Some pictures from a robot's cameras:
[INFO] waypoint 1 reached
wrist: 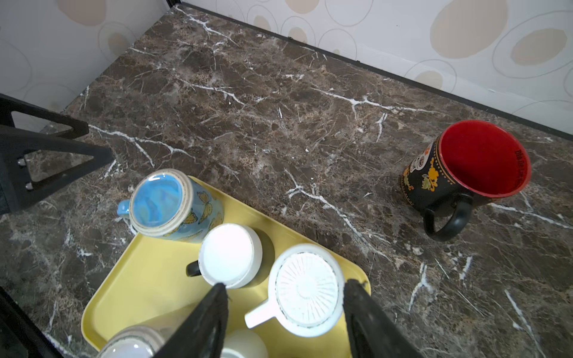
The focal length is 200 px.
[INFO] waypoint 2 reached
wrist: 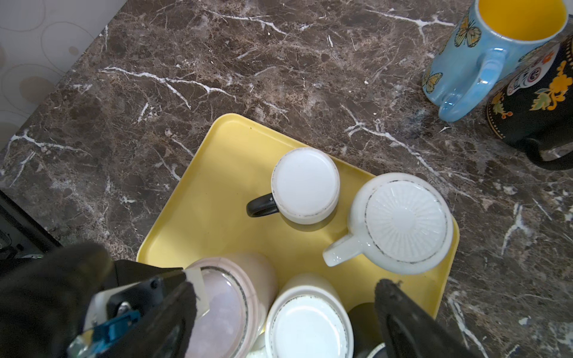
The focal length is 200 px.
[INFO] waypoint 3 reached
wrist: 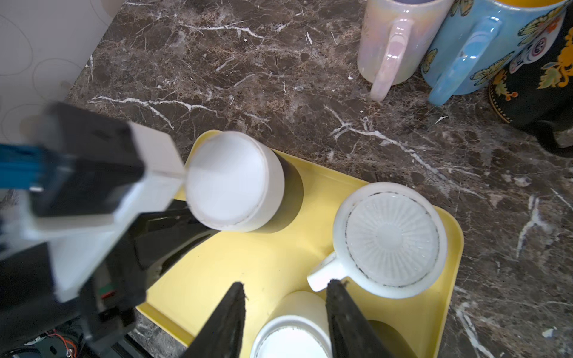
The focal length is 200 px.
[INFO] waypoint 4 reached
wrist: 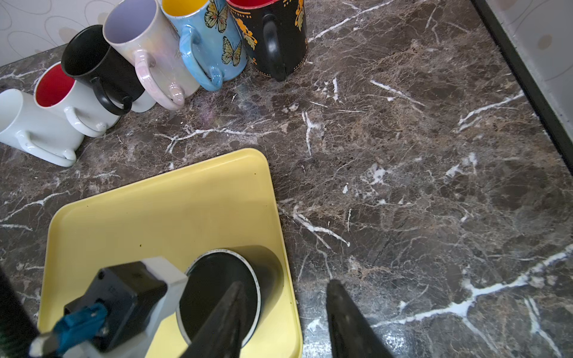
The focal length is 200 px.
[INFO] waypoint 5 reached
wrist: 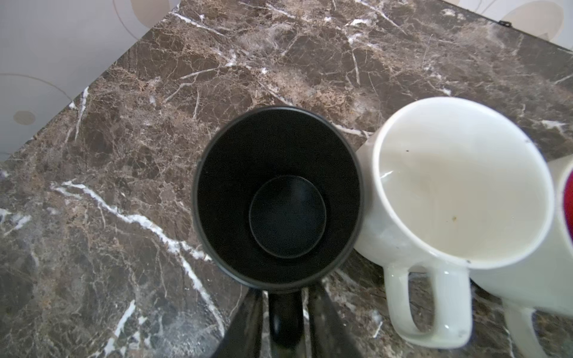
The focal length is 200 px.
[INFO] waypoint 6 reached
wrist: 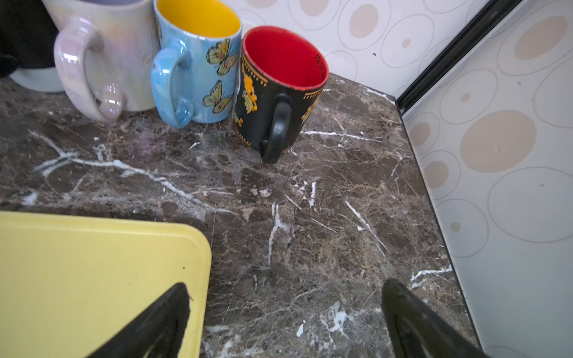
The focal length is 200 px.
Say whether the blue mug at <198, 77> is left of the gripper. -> yes
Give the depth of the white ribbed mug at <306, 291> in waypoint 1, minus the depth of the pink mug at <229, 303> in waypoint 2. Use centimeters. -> 6.4
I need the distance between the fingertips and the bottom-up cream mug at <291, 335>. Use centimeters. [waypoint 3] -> 11.3
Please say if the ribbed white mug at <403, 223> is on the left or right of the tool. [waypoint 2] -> right
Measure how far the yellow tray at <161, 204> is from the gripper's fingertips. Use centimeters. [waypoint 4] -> 29.7
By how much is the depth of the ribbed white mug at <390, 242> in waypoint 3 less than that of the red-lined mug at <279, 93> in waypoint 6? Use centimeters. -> 3.9
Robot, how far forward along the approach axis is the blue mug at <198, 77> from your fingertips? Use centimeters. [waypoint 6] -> 17.9
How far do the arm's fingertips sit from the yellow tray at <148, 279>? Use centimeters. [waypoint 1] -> 34.1
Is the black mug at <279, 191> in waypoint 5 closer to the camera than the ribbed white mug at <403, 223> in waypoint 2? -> yes
